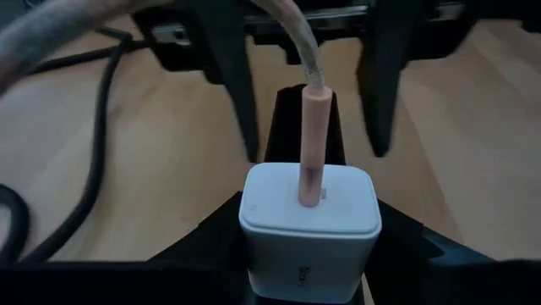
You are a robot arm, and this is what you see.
[request] What depth does the camera see the USB at 312,139 at?
[reply] 7.3 cm
[request] I want the one farther from the camera, pixel 140,227 or pixel 269,278.
[reply] pixel 140,227
[request] Tell me the distance from the viewpoint to the white charger at 308,211.
[reply] 7.9 cm
[request] Report the point-to-point distance between the USB at 312,139 and the white charger at 308,211.
[reply] 2.1 cm
[request] How far from the camera would you say pixel 510,165 is?
[reply] 23.1 cm
